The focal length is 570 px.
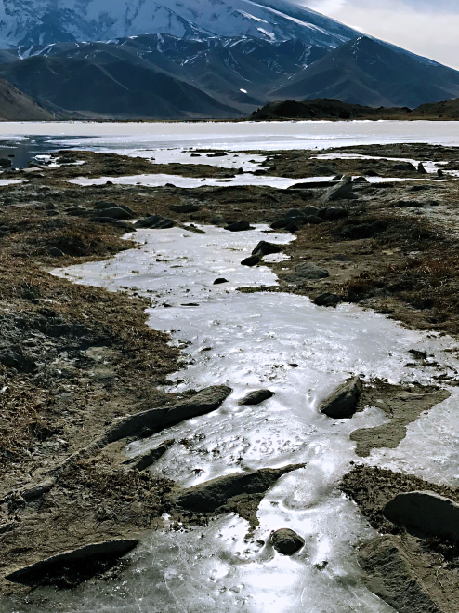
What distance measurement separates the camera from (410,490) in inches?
312

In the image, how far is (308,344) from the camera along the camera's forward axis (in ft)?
44.5

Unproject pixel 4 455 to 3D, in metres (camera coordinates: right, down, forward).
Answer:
(-3.52, 2.32, 8.64)

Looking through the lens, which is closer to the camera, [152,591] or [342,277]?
[152,591]

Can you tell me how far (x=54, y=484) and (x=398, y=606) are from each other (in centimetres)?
485

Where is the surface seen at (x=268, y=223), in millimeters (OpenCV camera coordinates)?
(1976, -4165, 29815)

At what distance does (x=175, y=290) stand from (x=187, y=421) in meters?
8.66

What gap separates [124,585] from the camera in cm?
647

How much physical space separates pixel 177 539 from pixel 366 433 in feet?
13.1

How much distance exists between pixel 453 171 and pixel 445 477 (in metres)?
41.6

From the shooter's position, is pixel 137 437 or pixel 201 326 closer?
pixel 137 437

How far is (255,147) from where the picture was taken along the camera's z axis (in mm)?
76711

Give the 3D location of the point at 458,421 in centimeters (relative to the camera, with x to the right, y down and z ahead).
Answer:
(398, 202, 1013)

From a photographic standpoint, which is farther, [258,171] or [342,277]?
[258,171]

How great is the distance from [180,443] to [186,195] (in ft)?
101

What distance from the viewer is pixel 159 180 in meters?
46.9

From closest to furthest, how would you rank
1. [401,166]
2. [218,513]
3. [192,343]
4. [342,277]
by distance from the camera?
[218,513], [192,343], [342,277], [401,166]

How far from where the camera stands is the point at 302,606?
6213 millimetres

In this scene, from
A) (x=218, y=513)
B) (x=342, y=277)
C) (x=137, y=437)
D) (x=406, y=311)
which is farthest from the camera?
(x=342, y=277)

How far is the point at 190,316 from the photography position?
51.4 ft

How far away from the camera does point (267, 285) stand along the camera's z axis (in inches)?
743

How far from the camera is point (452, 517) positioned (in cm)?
718

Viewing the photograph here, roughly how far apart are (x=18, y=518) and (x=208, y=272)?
14.2m
